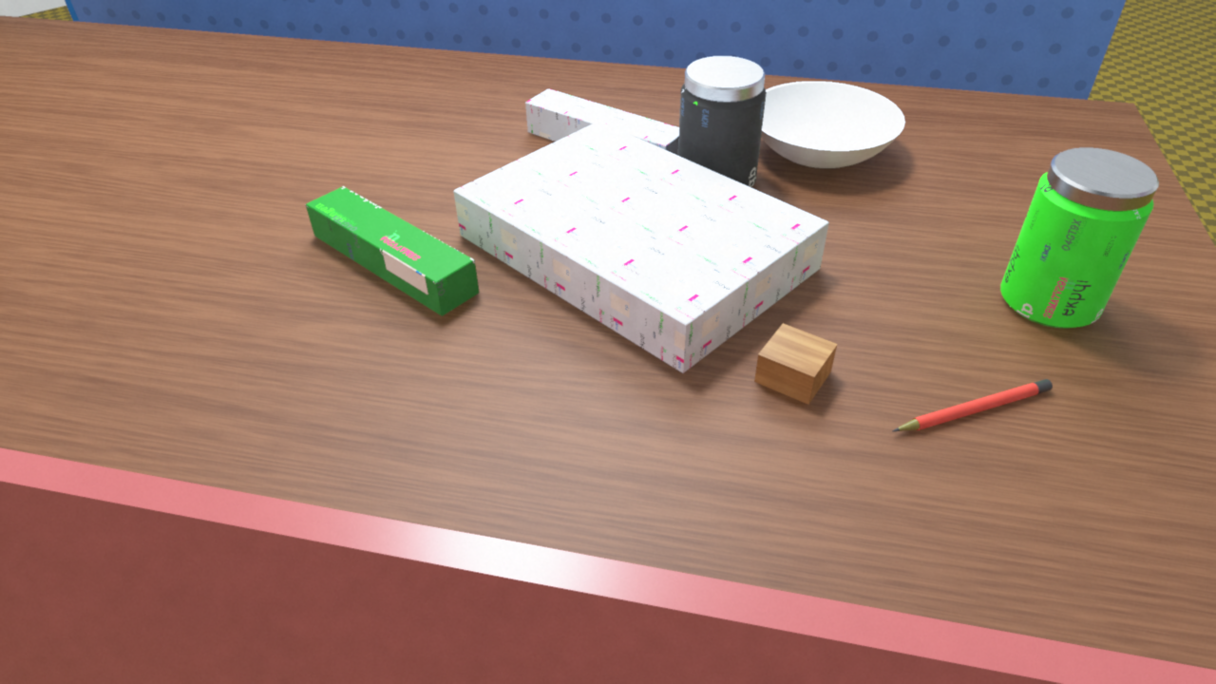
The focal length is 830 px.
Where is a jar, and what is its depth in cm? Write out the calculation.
Pixel: (1078, 236)
Edge pixels: (1035, 321), (1116, 152)
Size in the image = sqrt((1116 - 1035)^2 + (321 - 152)^2) = 187 px
Actual size: about 14.3 cm
Distance from the camera = focal length * actual size / size in the image = 830 * 14.3 / 187 = 63.5 cm
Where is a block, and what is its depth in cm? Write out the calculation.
Pixel: (795, 363)
Edge pixels: (762, 349), (826, 376)
Size in the image = sqrt((826 - 762)^2 + (376 - 349)^2) = 69 px
Actual size: about 5.1 cm
Distance from the camera = focal length * actual size / size in the image = 830 * 5.1 / 69 = 61.3 cm
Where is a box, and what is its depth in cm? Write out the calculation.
Pixel: (642, 239)
Edge pixels: (481, 176), (772, 304)
Size in the image = sqrt((772 - 481)^2 + (304 - 176)^2) = 318 px
Actual size: about 30.0 cm
Distance from the camera = focal length * actual size / size in the image = 830 * 30.0 / 318 = 78.3 cm
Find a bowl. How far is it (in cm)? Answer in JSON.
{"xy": [828, 123], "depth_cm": 96.0}
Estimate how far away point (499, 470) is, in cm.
58.8
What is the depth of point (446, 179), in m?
0.89
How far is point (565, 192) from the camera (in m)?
0.77
